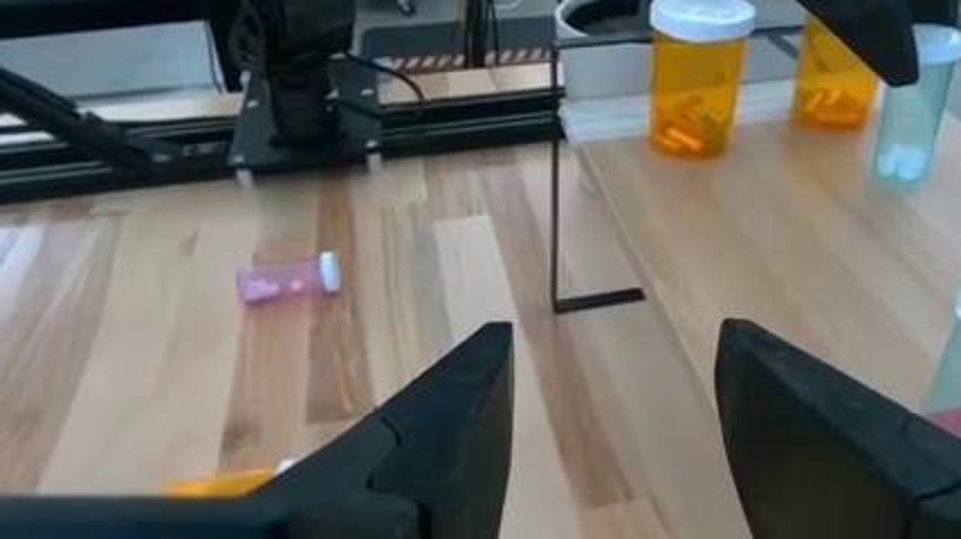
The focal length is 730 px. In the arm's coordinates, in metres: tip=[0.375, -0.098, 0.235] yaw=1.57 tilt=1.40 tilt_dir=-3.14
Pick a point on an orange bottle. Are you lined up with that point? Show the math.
Orange bottle: pixel (703, 75)
Spot straight below the gripper: below the image
Gap right in the image: about 0.055 m
Gap up in the image: about 0.223 m
Image right, in the arm's axes = (cos(yaw), sin(yaw)) = (cos(1.57), sin(1.57)) = (0.001, 1.000)
Image up, in the arm's axes = (-sin(yaw), cos(yaw)) = (-1.000, 0.001)
Move = gap right * image right + gap up * image up = 0.055 * (0.001, 1.000) + 0.223 * (-1.000, 0.001) = (-0.223, 0.055) m
Goal = tip + move = (0.375, -0.098) + (-0.223, 0.055) = (0.152, -0.043) m
Length of the move = sqrt((-0.223)^2 + 0.055^2) = 0.230 m
Lined up (within 0.02 m)? 0.230 >= 0.02, so no
